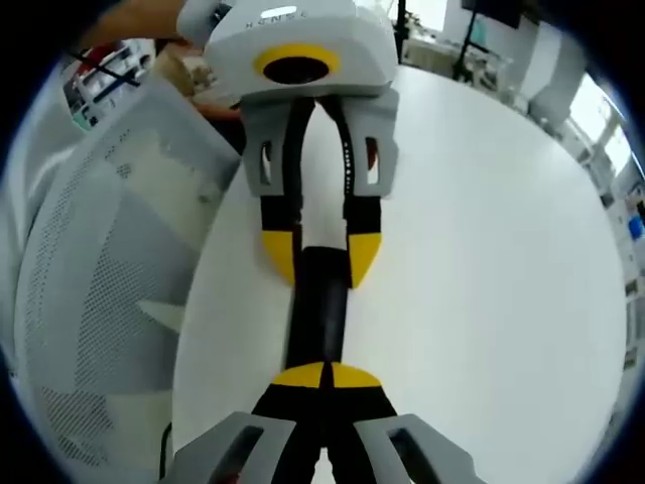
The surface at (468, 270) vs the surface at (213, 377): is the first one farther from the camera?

Yep.

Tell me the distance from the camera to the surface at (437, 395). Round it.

Approximately 0.13m.

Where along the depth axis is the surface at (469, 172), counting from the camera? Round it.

Approximately 0.21m.

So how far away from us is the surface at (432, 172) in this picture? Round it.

Approximately 0.21m.

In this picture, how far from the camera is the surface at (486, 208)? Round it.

Approximately 0.19m.

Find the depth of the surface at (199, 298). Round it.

Approximately 0.16m.

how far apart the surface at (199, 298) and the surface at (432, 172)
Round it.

Approximately 0.27m.

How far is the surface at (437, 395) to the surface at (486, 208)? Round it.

Approximately 0.20m.

